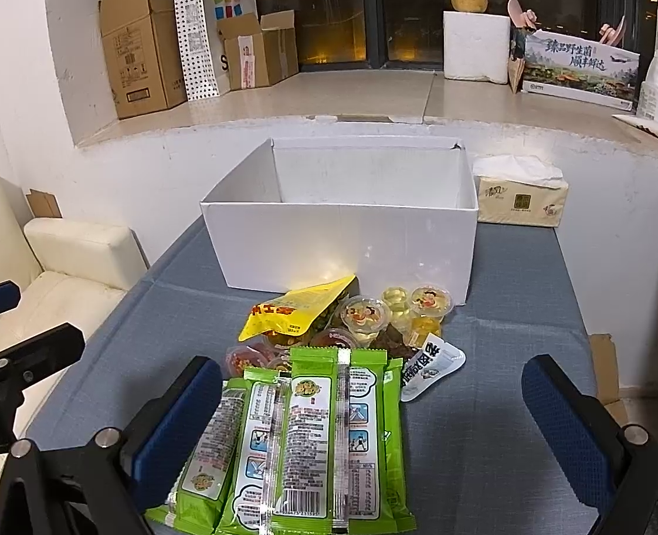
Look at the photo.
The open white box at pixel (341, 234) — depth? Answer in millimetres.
~347mm
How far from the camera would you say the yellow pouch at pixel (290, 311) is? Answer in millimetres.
~296mm
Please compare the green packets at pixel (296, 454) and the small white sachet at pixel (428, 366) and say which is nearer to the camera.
the green packets
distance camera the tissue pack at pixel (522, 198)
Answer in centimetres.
~44.4cm
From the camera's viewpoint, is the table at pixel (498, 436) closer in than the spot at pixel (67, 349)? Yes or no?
no
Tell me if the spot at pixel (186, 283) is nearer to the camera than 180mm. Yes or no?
no
